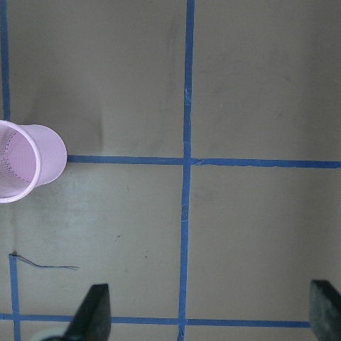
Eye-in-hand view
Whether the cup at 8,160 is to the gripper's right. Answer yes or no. No.
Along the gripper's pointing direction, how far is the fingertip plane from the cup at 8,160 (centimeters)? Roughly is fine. 29 cm.
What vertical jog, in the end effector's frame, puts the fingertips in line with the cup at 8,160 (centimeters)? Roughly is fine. 4 cm up.
